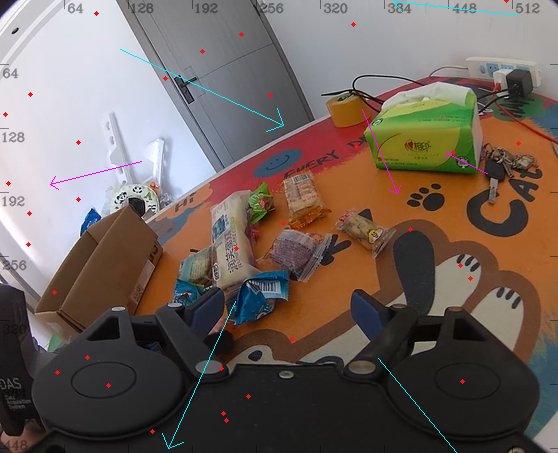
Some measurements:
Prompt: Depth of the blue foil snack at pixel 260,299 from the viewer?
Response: 21.5 cm.

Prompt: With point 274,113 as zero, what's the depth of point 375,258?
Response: -164.9 cm.

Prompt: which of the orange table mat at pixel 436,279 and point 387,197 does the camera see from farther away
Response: Point 387,197.

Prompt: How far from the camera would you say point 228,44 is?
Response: 149.7 cm.

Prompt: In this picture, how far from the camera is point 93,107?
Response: 138.7 cm.

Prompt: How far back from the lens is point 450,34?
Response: 42.8 cm.

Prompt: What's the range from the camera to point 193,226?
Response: 42.5 cm.

